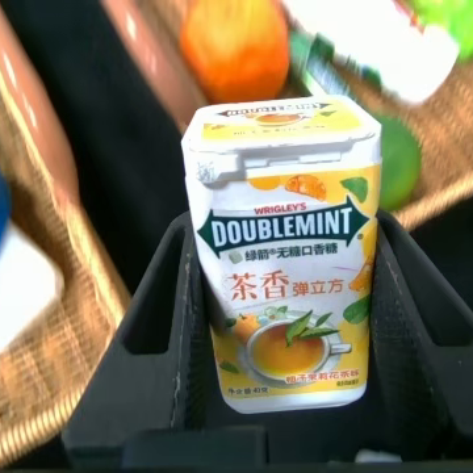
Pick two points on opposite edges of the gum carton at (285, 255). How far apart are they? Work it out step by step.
Real span ≈ 4.1 cm
Opposite edges: (198, 262), (375, 248)
Span in the image = sqrt((375 - 198)^2 + (262 - 248)^2) = 178 px
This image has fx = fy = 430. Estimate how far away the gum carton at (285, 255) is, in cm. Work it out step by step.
Depth = focal length * real span / span in the image = 430 * 4.1 / 178 = 9.9 cm
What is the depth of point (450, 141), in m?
0.316
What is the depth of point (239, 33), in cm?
24.9
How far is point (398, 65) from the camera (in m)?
0.276
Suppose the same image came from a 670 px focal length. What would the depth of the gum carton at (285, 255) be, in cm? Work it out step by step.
Depth = focal length * real span / span in the image = 670 * 4.1 / 178 = 15.4 cm
